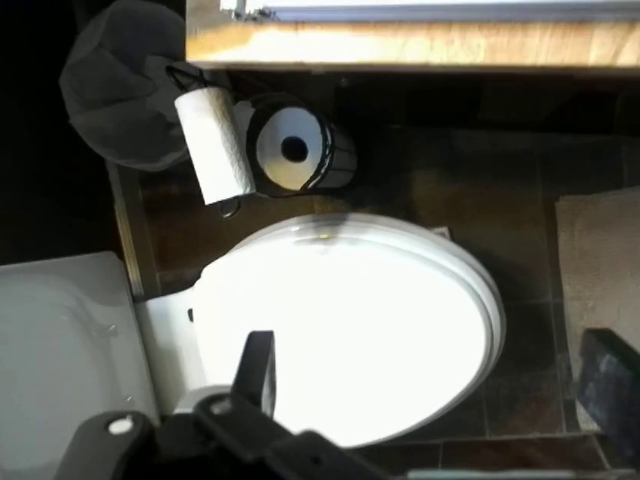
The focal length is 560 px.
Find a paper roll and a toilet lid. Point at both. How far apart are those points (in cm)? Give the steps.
Paper roll: pixel (216, 146), depth ~ 60.4 cm
Toilet lid: pixel (359, 322), depth ~ 82.1 cm
Gap in the image plane ~ 26.4 cm
Depth gap = 82.1 - 60.4 = 21.7 cm
Total distance = sqrt(gap in the image plane**2 + depth gap**2) = sqrt(26.4**2 + 21.7**2) = 34.2 cm
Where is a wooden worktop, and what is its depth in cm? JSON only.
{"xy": [481, 45], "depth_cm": 43.1}
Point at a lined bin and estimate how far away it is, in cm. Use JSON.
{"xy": [118, 92], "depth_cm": 108.3}
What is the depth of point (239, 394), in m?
0.12
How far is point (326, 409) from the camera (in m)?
0.86
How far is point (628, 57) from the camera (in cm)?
40.7
